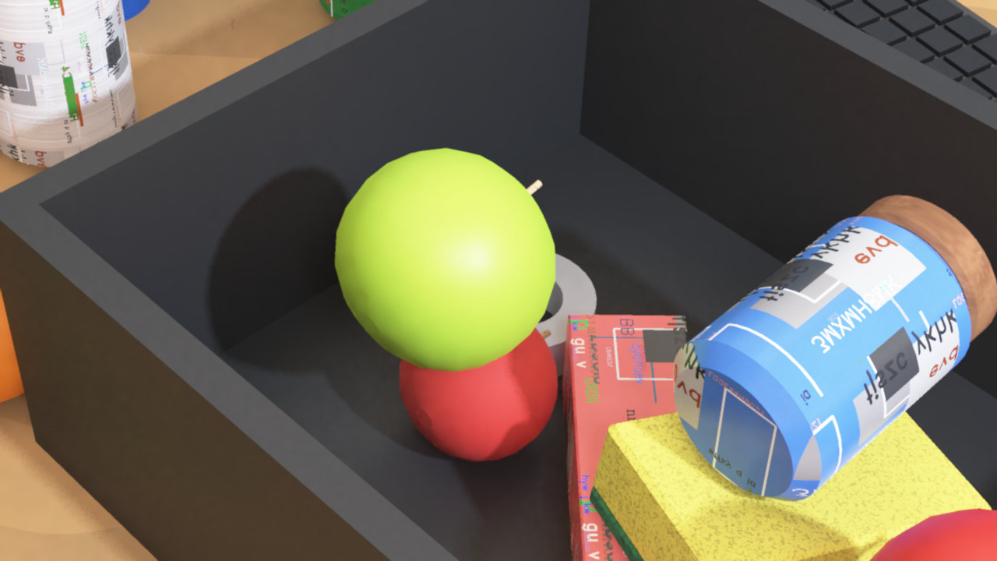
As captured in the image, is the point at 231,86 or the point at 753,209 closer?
the point at 231,86

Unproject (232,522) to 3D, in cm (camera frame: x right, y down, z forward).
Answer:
(-8.4, 7.6, 54.9)

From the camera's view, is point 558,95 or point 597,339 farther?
point 558,95

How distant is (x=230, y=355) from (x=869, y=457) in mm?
258

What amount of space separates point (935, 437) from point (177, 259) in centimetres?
29.7

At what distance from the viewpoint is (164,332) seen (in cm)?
53.6

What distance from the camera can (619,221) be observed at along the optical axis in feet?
2.484

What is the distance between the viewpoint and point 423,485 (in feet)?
2.118

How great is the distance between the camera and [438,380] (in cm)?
61.9

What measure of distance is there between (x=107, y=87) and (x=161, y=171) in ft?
0.523

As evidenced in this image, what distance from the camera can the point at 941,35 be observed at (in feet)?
2.765

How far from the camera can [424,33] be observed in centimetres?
67.9

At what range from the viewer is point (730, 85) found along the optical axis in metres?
0.712

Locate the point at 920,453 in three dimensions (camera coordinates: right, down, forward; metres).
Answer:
(0.142, 0.058, 0.586)

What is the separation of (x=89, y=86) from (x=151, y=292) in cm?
14.5

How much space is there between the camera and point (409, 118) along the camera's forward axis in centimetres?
70.1

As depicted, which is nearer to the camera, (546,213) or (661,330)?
(661,330)
